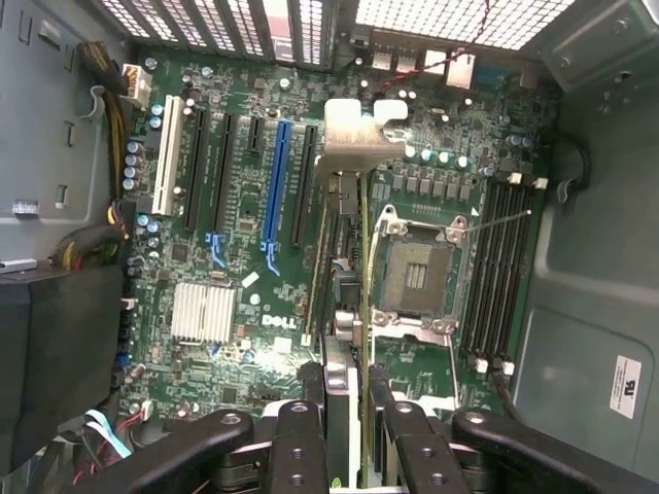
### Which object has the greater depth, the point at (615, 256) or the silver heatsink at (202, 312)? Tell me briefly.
The silver heatsink at (202, 312) is deeper.

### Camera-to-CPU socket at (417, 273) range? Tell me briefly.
Roughly 0.315 metres.

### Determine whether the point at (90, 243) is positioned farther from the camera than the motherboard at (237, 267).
No.

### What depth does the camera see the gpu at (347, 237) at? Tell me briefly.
The depth is 0.310 metres.

